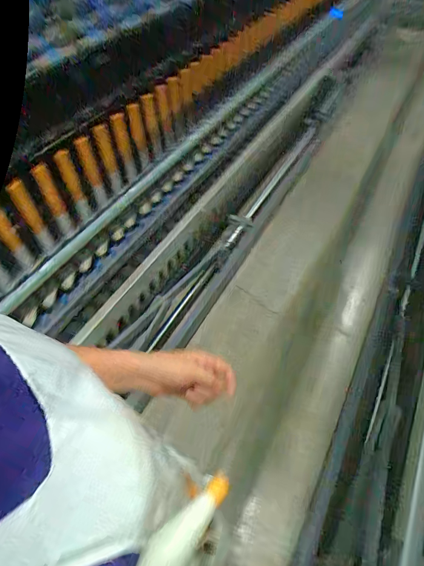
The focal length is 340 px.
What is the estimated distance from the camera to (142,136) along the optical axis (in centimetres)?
98.2

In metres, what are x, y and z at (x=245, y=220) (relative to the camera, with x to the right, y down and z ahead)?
(0.170, -0.320, 1.748)

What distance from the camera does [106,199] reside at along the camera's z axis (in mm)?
975

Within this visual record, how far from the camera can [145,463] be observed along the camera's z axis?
10.43 inches

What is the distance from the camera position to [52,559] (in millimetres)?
172

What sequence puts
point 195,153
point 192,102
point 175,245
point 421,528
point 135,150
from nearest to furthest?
point 421,528
point 135,150
point 192,102
point 195,153
point 175,245

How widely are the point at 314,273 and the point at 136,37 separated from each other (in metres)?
1.53

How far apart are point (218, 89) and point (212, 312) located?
108.2 cm

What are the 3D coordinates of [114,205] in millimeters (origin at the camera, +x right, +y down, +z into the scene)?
(-288, -230, 999)

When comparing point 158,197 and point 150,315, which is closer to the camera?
point 158,197

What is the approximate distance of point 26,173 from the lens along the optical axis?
72.1 centimetres

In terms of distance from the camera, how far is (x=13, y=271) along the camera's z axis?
806 millimetres

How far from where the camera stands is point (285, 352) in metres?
1.64

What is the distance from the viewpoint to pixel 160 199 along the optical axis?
1120 mm

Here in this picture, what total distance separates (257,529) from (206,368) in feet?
3.35

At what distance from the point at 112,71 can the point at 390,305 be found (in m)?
1.39

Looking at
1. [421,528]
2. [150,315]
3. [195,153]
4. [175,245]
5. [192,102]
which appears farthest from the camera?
[175,245]

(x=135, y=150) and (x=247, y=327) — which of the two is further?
(x=247, y=327)

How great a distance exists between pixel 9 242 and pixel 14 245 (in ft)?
0.04

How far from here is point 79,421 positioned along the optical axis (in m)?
0.26

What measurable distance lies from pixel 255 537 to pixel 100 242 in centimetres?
109.3

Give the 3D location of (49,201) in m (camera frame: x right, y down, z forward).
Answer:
(-0.389, -0.196, 0.814)

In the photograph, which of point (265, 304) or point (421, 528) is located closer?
point (421, 528)
